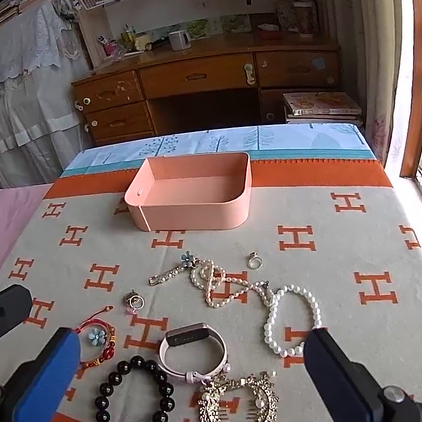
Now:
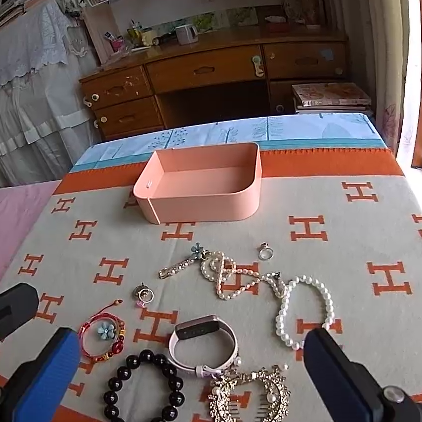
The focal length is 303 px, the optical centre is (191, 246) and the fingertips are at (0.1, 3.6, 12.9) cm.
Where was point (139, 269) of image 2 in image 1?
[129, 276]
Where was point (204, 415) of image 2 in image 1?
[194, 420]
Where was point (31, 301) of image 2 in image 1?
[25, 303]
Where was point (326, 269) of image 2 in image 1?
[314, 278]
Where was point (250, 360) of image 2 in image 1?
[239, 367]
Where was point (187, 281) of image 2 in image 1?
[176, 288]
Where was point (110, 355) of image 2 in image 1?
[101, 360]
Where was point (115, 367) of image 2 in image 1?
[106, 373]
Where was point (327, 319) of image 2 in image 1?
[314, 327]
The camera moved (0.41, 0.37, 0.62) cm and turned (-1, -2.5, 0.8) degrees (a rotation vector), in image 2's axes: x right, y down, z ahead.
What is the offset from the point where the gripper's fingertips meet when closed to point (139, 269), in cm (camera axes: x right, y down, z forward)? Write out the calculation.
Same point in image 1: (129, 276)
Lens distortion: small
Without the rotation = (129, 276) rotated by (1, 2.5, -0.8) degrees = (143, 271)
Disparity in x = 143 − 139 = 4 px, too small to triangulate
Depth by eye ≈ 38.8 cm
Right of the camera ≈ -6.8 cm
Down from the camera ≈ 3.0 cm
Offset = (right, down, depth) − fingertips = (-6.8, 3.0, 38.8) − (0.1, 3.6, 12.9) = (-6.9, -0.6, 25.9) cm
If I closed now, would that point be between the fingertips? no
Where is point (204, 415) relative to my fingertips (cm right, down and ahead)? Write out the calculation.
Same point in image 1: (194, 420)
Lens distortion: too large to triangulate
Depth by eye ≈ 24.5 cm
Right of the camera ≈ 1.2 cm
Down from the camera ≈ 15.4 cm
Offset = (right, down, depth) − fingertips = (1.2, 15.4, 24.5) − (0.1, 3.6, 12.9) = (1.1, 11.8, 11.6) cm
If I closed now, would that point be between the fingertips? no
